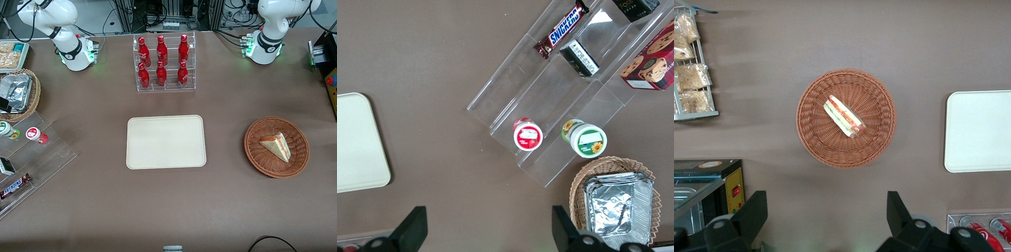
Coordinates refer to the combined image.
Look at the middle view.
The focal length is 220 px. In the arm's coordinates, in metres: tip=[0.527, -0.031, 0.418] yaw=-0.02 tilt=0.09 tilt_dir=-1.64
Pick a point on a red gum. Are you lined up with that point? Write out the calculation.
Red gum: pixel (527, 135)
Spot straight below the gripper: (501, 122)
Error right in the picture ≈ 0.052 m
Error up in the picture ≈ -0.006 m
Picture right, in the arm's axes = (cos(yaw), sin(yaw)) = (cos(-0.02), sin(-0.02)) = (1.000, -0.020)
Picture up, in the arm's axes = (-sin(yaw), cos(yaw)) = (0.020, 1.000)
Move = error right × picture right + error up × picture up = 0.052 × (1.000, -0.020) + (-0.006) × (0.020, 1.000) = (0.052, -0.007) m
Goal = tip + move = (0.527, -0.031) + (0.052, -0.007) = (0.579, -0.038) m
Distance to move = √(0.052² + (-0.007)²) = 0.052 m
Lined up (within 0.02 m)? 0.052 ≥ 0.02, so no
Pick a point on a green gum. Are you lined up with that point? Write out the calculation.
Green gum: pixel (586, 138)
Spot straight below the gripper: (501, 122)
Error right in the picture ≈ 0.141 m
Error up in the picture ≈ 0.001 m
Picture right, in the arm's axes = (cos(yaw), sin(yaw)) = (cos(-0.02), sin(-0.02)) = (1.000, -0.020)
Picture up, in the arm's axes = (-sin(yaw), cos(yaw)) = (0.020, 1.000)
Move = error right × picture right + error up × picture up = 0.141 × (1.000, -0.020) + 0.001 × (0.020, 1.000) = (0.141, -0.002) m
Goal = tip + move = (0.527, -0.031) + (0.141, -0.002) = (0.668, -0.033) m
Distance to move = √(0.141² + (-0.002)²) = 0.141 m
Lined up (within 0.02 m)? 0.141 ≥ 0.02, so no
